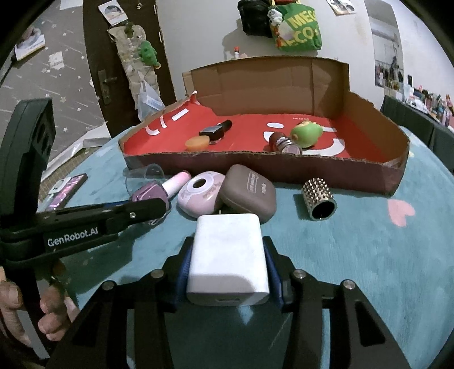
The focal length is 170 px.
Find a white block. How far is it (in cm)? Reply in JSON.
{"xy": [227, 269], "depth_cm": 8.7}
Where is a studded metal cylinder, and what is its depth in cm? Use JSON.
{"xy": [319, 200], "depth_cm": 12.1}
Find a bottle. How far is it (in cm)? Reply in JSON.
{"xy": [279, 142], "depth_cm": 18.5}
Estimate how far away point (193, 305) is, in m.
0.10
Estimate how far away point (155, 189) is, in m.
0.15
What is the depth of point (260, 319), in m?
0.09
